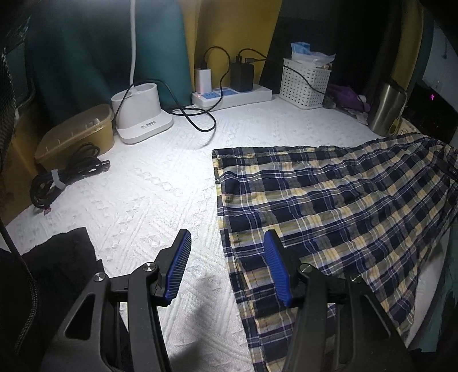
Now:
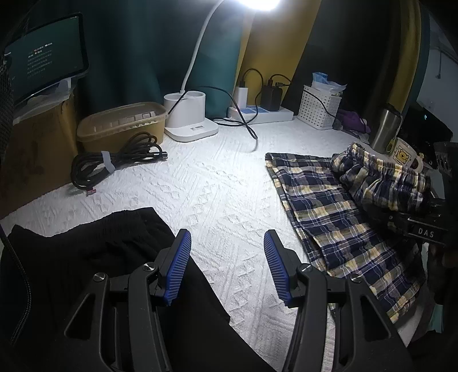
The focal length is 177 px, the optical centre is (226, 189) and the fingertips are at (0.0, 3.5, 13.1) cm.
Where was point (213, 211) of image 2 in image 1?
[135, 230]
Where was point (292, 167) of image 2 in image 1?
[247, 166]
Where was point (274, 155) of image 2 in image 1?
[221, 152]
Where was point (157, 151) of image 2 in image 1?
[98, 162]
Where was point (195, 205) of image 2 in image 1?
[120, 223]
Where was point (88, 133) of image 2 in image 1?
[42, 154]
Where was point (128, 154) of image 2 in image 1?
[73, 170]
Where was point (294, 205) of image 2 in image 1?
[232, 223]
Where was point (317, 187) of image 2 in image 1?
[277, 193]
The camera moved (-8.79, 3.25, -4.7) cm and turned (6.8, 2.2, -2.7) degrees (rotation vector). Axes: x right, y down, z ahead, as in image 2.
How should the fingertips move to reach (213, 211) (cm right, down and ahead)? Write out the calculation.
In image 1: (135, 230)
Lens distortion: too large to triangulate
Depth: about 19.8 cm
Right of the camera = (x - centre x) * depth / focal length = (213 - 226) * 19.8 / 177 = -1.5 cm
Down from the camera = (y - centre y) * depth / focal length = (211 - 189) * 19.8 / 177 = 2.5 cm
From the fingertips = (right, down, depth) - fingertips = (-1.5, 2.5, 19.8) - (0.0, 3.5, 13.1) = (-1.5, -1.0, 6.7) cm
Between the fingers? no
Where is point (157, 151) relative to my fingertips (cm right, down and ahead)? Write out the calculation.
In image 1: (98, 162)
Lens distortion: too large to triangulate
Depth: about 27.8 cm
Right of the camera: about -11.7 cm
Down from the camera: about -6.4 cm
From the fingertips = (right, down, depth) - fingertips = (-11.7, -6.4, 27.8) - (0.0, 3.5, 13.1) = (-11.7, -9.9, 14.7) cm
Between the fingers? no
